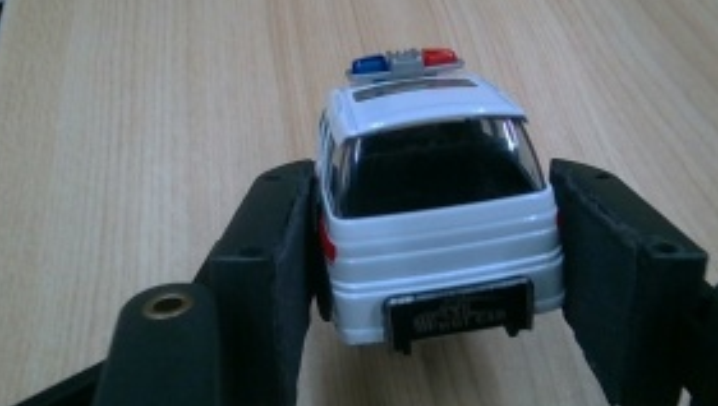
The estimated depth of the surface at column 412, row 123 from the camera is 8.0 cm.
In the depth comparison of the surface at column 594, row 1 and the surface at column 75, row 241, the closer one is the surface at column 75, row 241.
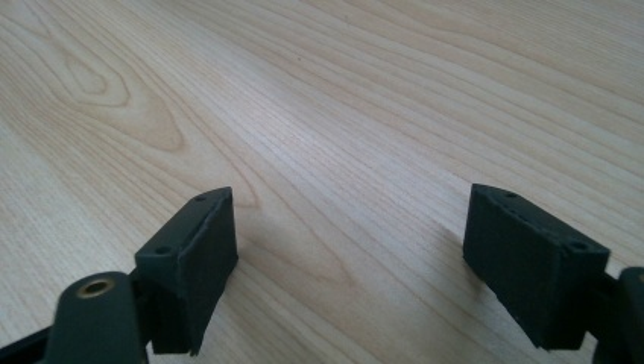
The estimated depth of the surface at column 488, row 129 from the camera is 13.1 cm.
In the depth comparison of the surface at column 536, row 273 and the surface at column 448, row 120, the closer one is the surface at column 536, row 273.
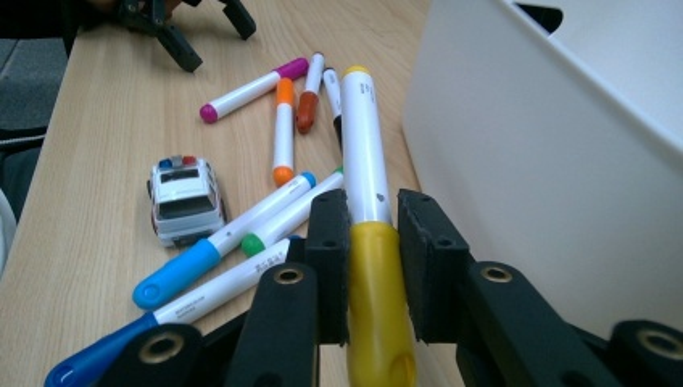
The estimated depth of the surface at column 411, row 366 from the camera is 8.0 cm.
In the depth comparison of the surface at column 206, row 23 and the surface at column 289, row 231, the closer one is the surface at column 289, row 231.
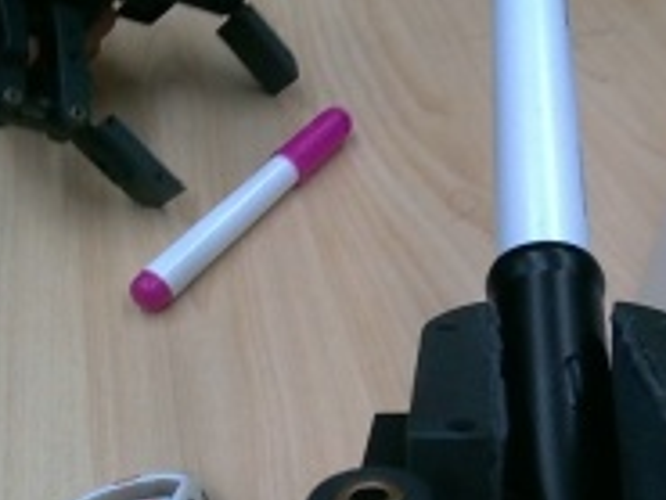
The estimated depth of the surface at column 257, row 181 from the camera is 34.2 cm.
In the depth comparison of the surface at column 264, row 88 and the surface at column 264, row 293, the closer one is the surface at column 264, row 293.
